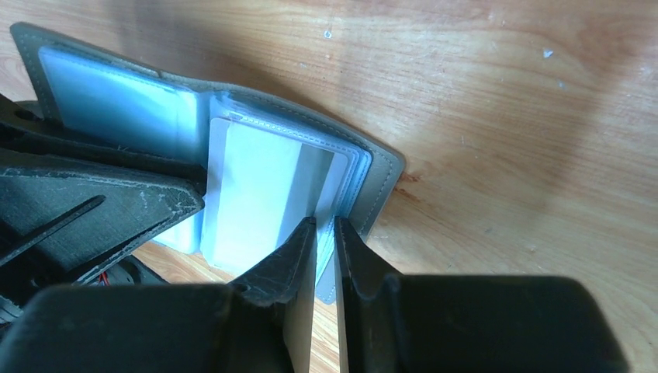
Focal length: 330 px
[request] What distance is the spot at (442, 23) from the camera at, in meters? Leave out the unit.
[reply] 0.097
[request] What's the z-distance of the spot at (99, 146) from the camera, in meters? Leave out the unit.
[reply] 0.137
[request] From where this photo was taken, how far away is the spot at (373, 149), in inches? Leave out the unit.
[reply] 5.0
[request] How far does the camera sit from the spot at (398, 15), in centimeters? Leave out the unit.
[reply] 10.3
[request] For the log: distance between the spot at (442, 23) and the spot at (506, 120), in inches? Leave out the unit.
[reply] 1.3
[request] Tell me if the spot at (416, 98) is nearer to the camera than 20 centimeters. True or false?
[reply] True
